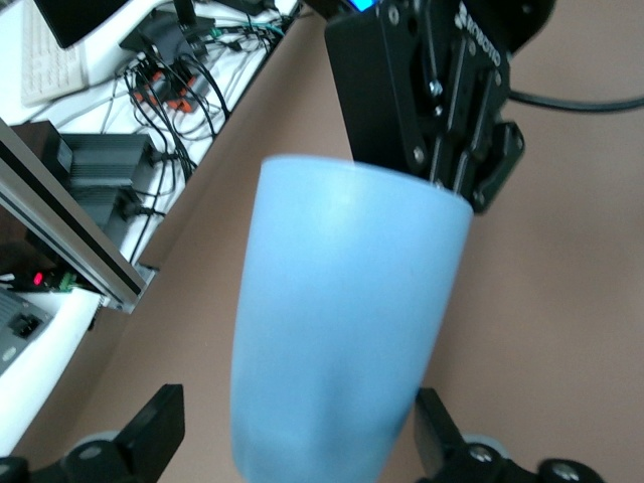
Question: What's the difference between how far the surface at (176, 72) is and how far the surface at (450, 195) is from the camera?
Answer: 0.662 m

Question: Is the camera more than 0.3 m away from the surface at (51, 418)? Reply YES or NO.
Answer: YES

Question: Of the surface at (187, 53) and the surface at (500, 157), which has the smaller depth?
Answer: the surface at (500, 157)

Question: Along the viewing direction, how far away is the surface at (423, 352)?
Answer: 0.126 m

